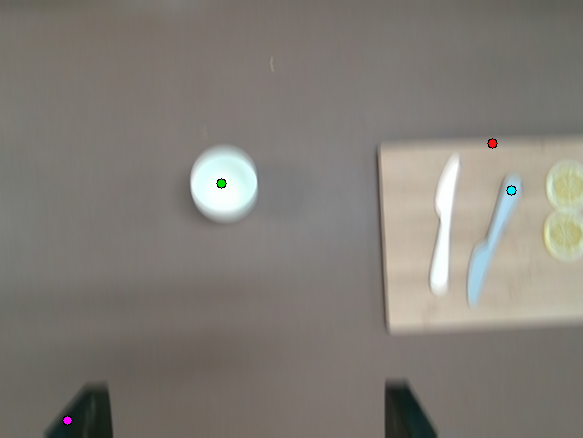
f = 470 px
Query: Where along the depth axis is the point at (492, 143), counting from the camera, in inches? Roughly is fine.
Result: 24 inches
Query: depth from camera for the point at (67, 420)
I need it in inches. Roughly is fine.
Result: 5 inches
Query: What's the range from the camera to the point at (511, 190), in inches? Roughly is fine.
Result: 24 inches
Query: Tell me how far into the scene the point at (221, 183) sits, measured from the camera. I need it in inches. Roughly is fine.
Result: 22 inches
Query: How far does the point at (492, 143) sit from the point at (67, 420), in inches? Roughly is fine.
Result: 24 inches
